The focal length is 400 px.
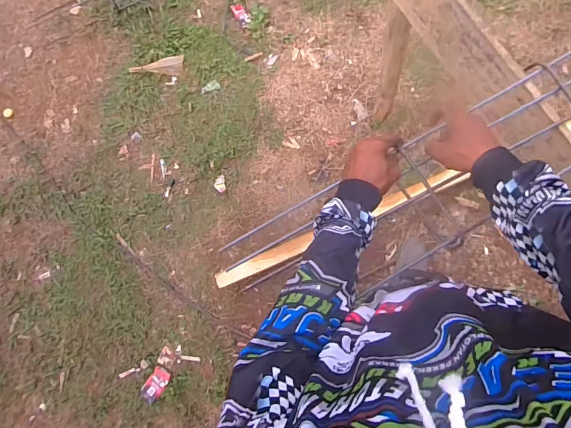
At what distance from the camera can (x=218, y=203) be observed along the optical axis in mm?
1542

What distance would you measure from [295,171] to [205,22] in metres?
0.775

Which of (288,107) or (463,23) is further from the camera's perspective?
(288,107)

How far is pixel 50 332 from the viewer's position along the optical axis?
154.4cm

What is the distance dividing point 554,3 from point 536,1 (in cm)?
6.7

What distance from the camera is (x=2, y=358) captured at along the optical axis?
1.551m

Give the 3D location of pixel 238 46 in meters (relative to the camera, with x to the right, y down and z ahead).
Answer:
(-0.197, -0.697, 1.659)

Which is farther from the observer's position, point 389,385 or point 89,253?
point 89,253

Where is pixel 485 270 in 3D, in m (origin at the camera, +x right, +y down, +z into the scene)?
(0.691, 0.194, 1.379)

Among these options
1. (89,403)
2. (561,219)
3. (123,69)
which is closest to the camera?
(561,219)

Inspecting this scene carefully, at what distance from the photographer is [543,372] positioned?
0.265 m

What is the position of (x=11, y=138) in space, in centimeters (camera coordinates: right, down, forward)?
(-114.6, -31.5, 167.3)

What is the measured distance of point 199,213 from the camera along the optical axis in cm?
154.5

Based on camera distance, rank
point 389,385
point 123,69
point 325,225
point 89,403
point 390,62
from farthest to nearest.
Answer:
point 123,69 → point 89,403 → point 390,62 → point 325,225 → point 389,385

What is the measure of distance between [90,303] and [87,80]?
92.5 centimetres

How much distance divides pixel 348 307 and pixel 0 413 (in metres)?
1.646

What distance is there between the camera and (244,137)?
1.578 metres

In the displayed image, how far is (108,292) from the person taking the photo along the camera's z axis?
153.8 cm

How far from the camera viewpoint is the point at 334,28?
1.632 metres

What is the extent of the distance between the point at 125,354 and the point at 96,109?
99.7 cm

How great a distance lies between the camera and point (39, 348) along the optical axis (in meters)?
1.537

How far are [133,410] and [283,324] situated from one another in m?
1.287

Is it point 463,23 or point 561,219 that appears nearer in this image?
point 561,219
